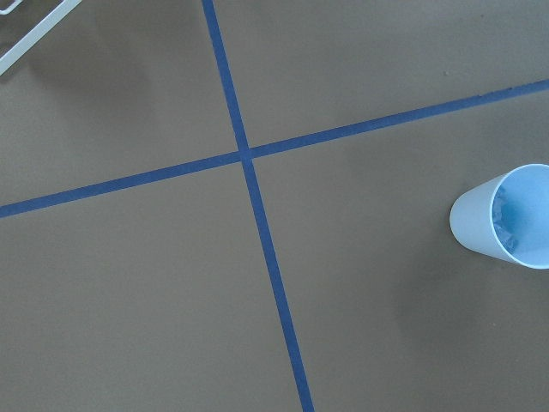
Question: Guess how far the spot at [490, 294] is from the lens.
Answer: 37.0 cm

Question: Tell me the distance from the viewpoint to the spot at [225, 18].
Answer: 37.3 cm

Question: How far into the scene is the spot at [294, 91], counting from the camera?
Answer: 37.2 cm

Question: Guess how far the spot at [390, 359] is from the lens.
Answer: 36.0 cm

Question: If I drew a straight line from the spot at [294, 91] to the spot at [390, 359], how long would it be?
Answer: 26.0 cm

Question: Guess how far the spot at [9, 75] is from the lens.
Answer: 35.7 cm

